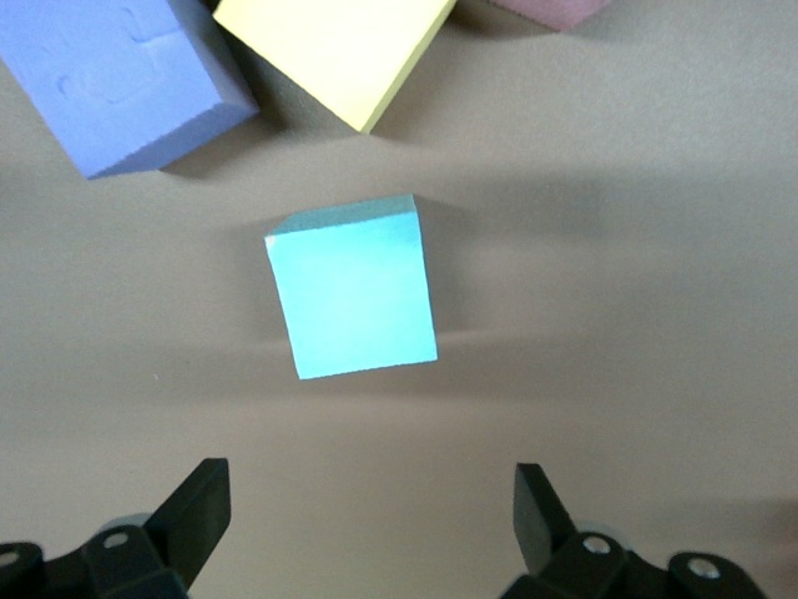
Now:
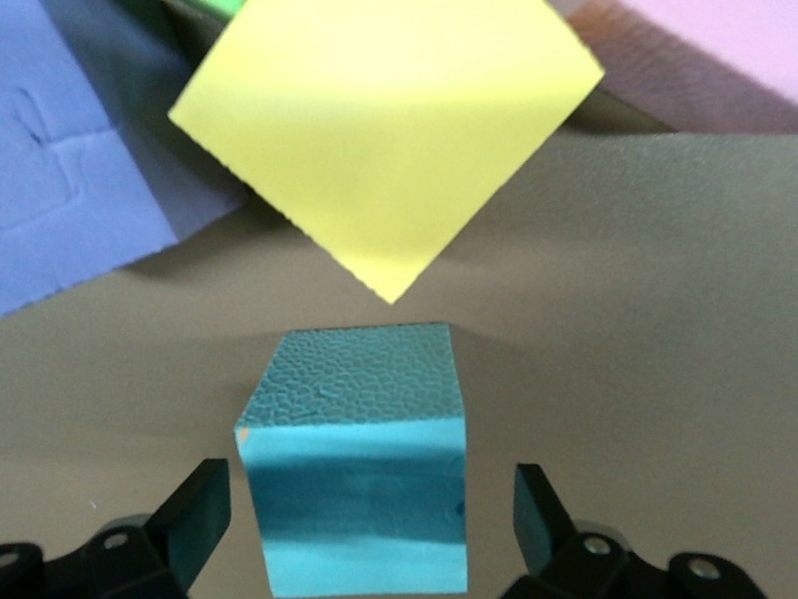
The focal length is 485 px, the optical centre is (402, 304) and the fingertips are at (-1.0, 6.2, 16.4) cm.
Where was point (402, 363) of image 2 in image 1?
[377, 207]
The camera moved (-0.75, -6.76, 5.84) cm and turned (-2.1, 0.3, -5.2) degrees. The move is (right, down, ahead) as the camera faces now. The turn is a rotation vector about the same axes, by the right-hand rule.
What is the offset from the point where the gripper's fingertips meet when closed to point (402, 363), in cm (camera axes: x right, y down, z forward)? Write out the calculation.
Same point in image 1: (377, 207)
Lens distortion: small
Without the rotation = (377, 207) rotated by (2.1, -0.3, 5.2) degrees = (384, 186)
Shift in y = 186 - 363 = -177 px
Pixels from centre = 186 - 304 = -118 px
Depth = (focal length × move down - pixels from centre × move ahead) / shift = (485 × (-6.76) - (-118) × 5.84) / (-177) = (-3278.6 - (-689.12)) / (-177) = -2589.48 / (-177) = 14.6 cm
Right of the camera = (x - centre x) × depth / focal length = (402 - 402) × 14.6 / 485 = 0.0 cm
Down from the camera = (y - centre y) × depth / focal length = (363 - 304) × 14.6 / 485 = 1.8 cm
From the fingertips = (right, down, depth) - fingertips = (0.0, 1.8, 14.6) - (-1.0, 6.2, 16.4) = (1.0, -4.4, -1.8) cm
Between the fingers? no
